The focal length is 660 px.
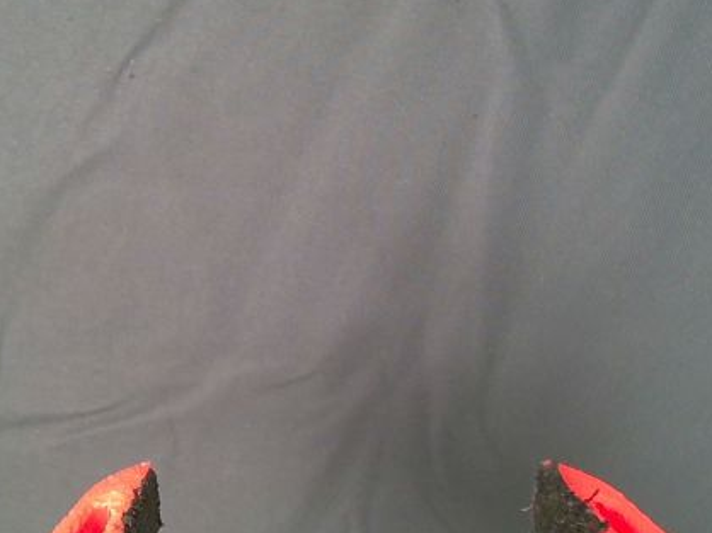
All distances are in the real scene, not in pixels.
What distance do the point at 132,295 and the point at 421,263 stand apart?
0.11 metres

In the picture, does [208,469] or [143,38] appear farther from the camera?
[208,469]

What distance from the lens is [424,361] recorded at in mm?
267

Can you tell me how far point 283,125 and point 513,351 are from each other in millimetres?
127

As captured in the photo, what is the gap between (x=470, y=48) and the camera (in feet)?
0.82

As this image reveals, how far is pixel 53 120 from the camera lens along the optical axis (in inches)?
9.33

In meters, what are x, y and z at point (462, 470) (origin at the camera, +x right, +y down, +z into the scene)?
(0.045, 0.087, 0.277)

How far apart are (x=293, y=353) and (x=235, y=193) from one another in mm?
67

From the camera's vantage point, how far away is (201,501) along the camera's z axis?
0.27 m

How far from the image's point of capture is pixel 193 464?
265 millimetres

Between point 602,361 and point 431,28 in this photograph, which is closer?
point 431,28

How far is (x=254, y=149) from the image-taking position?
0.25 meters

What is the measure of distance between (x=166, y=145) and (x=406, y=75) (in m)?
0.09

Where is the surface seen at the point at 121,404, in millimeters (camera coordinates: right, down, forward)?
(-96, 56, 258)

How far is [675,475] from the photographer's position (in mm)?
287

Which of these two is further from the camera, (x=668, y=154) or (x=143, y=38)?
(x=668, y=154)

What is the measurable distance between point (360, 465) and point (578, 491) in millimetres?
195

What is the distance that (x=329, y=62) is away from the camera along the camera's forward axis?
0.24 metres

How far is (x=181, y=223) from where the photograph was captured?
249 mm

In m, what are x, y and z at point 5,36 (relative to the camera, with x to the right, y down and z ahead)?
(-0.125, -0.082, 0.230)
